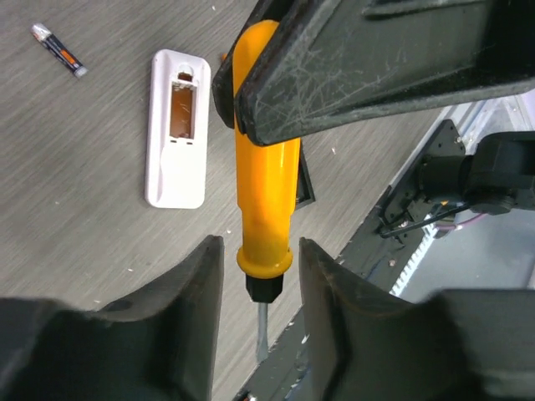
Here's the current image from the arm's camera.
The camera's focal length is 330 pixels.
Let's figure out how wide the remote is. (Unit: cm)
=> 4.9
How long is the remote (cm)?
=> 13.1
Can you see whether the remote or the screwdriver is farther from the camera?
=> remote
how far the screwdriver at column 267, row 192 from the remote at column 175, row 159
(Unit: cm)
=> 19.7
